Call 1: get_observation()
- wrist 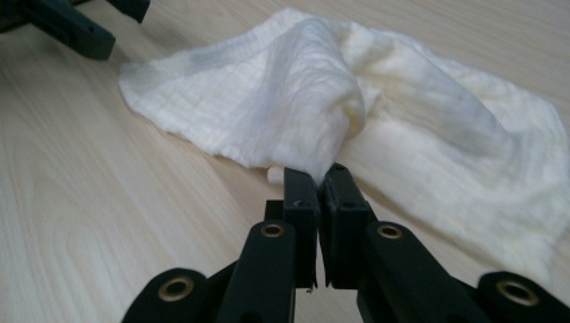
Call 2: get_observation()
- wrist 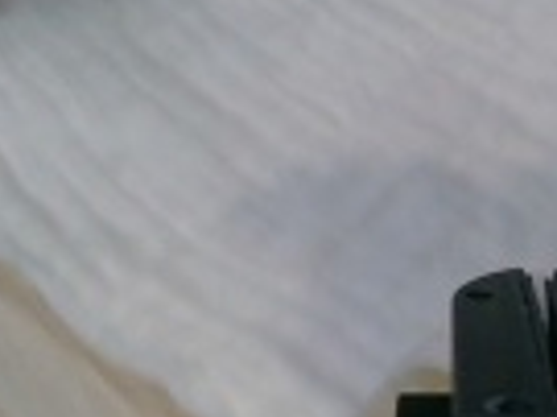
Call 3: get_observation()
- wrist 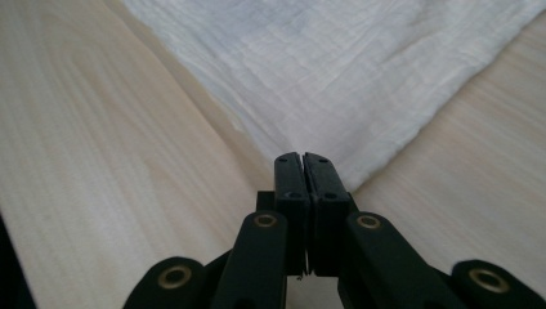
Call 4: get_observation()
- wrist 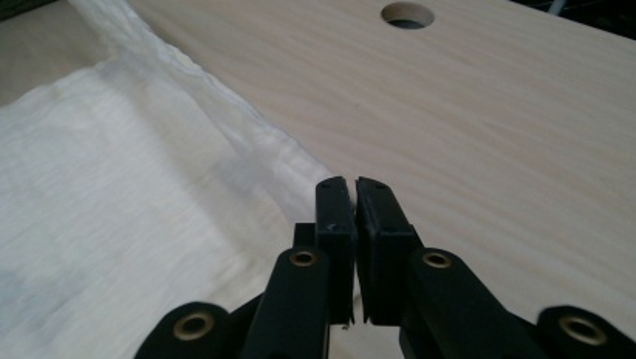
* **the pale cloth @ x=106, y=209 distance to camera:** 20 cm
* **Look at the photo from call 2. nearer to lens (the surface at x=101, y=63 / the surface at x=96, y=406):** the surface at x=96, y=406
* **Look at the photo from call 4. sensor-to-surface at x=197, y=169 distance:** 21 cm
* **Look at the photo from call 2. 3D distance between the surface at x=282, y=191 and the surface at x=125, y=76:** 6 cm
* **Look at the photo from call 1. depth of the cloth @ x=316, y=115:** 12 cm
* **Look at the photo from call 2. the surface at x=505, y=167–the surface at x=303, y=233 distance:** 5 cm
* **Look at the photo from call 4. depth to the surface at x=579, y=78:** 25 cm
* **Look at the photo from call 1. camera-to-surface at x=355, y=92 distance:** 13 cm
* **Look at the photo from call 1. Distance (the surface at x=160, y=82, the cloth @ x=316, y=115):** 16 cm
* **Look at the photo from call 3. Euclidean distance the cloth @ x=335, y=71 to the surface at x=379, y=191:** 7 cm
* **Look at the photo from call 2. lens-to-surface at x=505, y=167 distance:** 19 cm
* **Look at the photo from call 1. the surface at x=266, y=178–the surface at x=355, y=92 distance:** 8 cm
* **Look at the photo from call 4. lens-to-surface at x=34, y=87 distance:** 26 cm
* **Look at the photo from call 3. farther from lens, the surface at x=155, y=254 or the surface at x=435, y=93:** the surface at x=435, y=93
